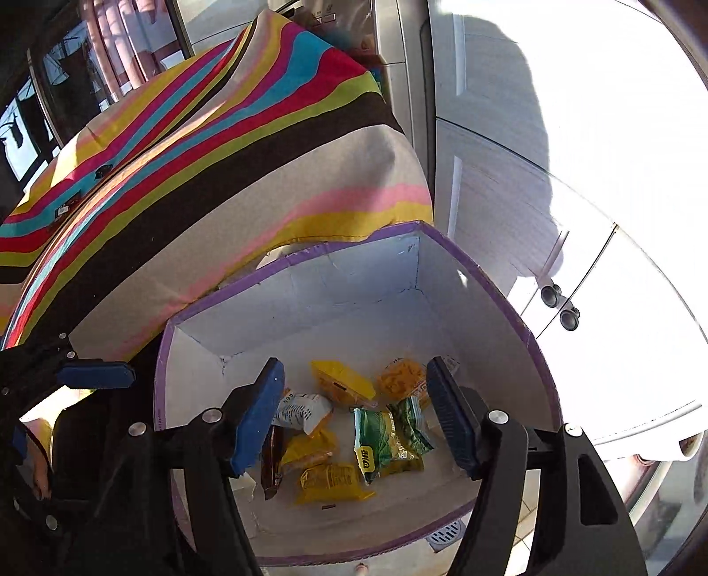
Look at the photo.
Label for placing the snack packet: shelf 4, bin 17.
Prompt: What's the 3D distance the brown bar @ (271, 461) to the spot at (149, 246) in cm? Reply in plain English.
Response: Measured point to point, the brown bar @ (271, 461) and the spot at (149, 246) are 22.4 centimeters apart.

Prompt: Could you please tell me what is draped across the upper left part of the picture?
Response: It is a cloth with colourful stripes.

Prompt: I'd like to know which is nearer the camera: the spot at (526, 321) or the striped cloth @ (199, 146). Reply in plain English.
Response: Of the spot at (526, 321) and the striped cloth @ (199, 146), the lower depth value goes to the striped cloth @ (199, 146).

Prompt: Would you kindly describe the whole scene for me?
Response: A two-fingered gripper is held over an open white box with purple edging, which has several small packets inside. A multicoloured striped cloth hangs behind the box on the left, and white cabinets with dark round knobs stand on the right. Sunlight falls across the cabinets and casts a large shadow on them.

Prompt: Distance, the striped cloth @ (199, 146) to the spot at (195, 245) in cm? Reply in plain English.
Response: The distance of the striped cloth @ (199, 146) from the spot at (195, 245) is about 12.6 centimeters.

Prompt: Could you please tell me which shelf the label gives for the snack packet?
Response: The label gives shelf 4.

